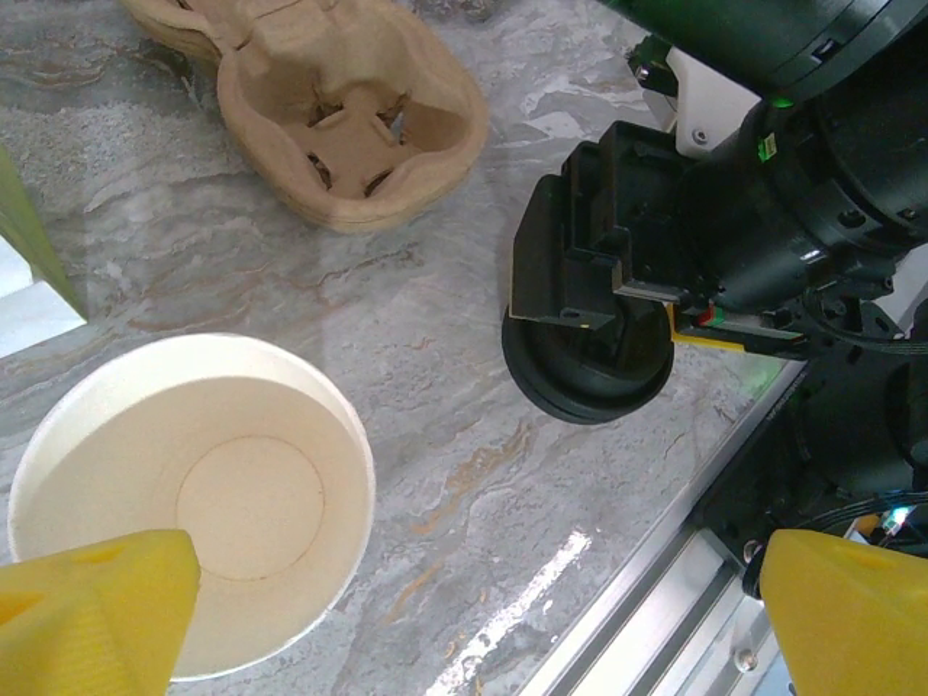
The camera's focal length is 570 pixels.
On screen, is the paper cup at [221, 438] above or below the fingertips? Above
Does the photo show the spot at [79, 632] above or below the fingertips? Below
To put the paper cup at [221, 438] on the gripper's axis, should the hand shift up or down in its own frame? Down
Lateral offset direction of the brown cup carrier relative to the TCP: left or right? Left
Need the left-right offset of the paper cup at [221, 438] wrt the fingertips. Left by 0.111 m
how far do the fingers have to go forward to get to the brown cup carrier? Roughly 0.252 m
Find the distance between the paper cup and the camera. Roughly 0.244 m
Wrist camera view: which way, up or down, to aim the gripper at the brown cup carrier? Up
